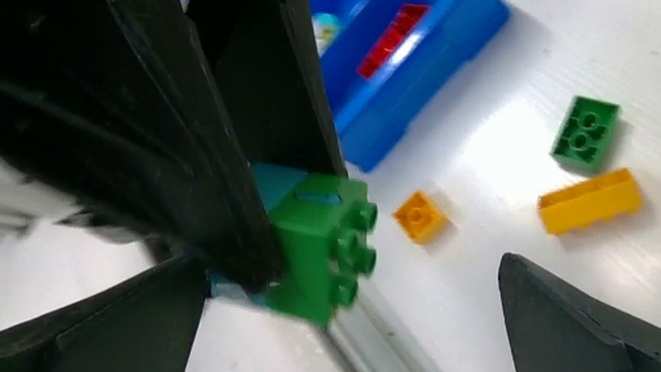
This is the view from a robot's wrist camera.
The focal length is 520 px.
Sweeping the small orange brick located at <418, 216> away from the green brick located at <585, 137> means moving it which way in the image, left or right? Answer in JSON. Answer: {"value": "left"}
From the camera's view, does putting your hand on the left side of the green brick located at <585, 137> and pushing move the green brick located at <585, 137> toward the small orange brick located at <418, 216>? Answer in JSON. Answer: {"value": "no"}
